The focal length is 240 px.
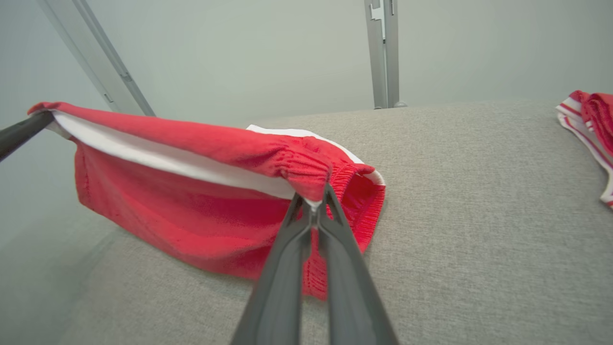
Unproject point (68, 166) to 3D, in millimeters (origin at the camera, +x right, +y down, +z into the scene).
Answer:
(-731, -19, 705)

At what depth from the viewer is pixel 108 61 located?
33.46 inches

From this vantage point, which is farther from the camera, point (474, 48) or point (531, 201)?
point (474, 48)

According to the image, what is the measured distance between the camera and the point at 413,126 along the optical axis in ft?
1.041

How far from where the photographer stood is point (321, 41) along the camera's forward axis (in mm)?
625

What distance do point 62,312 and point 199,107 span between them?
0.777 meters

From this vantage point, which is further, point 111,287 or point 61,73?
point 61,73

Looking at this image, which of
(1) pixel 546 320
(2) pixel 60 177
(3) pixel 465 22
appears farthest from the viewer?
(2) pixel 60 177

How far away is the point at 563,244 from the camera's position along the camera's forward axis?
15.5 cm

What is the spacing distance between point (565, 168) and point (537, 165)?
0.82 inches

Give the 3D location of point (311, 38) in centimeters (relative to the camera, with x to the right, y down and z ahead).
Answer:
(1.6, -35.8, 62.6)

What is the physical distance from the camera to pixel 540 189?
0.630ft

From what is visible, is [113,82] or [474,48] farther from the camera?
[113,82]

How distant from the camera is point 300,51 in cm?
65.6

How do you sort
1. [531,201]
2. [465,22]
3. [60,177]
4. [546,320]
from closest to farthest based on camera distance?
[546,320] < [531,201] < [465,22] < [60,177]

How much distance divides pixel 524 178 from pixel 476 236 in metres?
0.085

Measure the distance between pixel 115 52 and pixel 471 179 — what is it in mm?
1147

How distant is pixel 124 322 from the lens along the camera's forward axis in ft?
0.653

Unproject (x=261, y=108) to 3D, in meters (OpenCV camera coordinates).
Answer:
(-0.148, -0.219, 0.807)

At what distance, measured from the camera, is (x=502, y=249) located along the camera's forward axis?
164 millimetres

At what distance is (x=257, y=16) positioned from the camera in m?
0.630

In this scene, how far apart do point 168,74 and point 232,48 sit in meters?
0.303

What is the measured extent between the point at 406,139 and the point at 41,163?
956mm
